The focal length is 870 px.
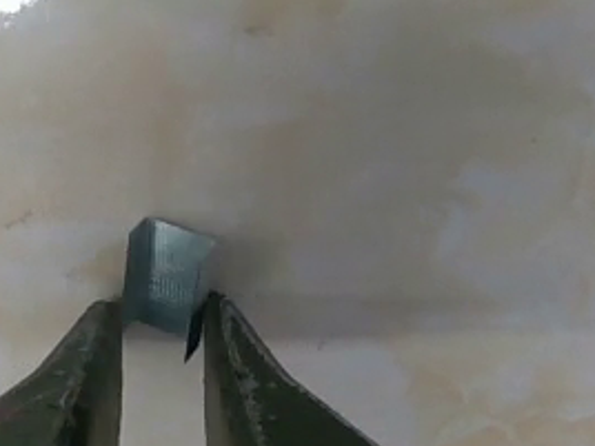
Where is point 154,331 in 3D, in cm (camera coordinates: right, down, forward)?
(-2.5, 1.9, 15.1)

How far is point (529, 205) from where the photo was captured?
0.14m

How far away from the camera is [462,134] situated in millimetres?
135

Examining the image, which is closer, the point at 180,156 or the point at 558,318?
the point at 180,156

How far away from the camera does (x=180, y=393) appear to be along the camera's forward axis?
0.525 feet

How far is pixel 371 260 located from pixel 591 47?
47mm

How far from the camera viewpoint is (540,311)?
156mm

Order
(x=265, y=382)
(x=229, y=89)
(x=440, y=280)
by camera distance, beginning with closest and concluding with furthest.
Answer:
(x=265, y=382) → (x=229, y=89) → (x=440, y=280)

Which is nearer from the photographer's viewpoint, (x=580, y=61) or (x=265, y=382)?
(x=265, y=382)

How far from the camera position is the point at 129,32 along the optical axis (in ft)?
0.40

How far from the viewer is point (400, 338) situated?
15.7cm

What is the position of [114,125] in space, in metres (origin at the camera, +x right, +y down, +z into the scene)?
(-0.028, -0.015, 0.128)

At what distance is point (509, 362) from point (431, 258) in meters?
0.03

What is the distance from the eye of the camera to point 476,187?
0.462 ft

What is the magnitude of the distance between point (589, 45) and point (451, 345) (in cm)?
5.7

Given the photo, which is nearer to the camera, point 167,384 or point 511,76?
point 511,76

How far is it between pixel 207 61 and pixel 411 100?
0.03 m

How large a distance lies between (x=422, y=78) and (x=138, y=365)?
0.232 feet

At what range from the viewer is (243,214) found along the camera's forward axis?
0.458ft

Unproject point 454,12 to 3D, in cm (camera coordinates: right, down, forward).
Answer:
(2.2, -3.0, 12.4)

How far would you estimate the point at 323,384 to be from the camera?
0.16 m

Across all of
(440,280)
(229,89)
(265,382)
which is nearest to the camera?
(265,382)

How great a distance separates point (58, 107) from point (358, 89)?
4.4 cm
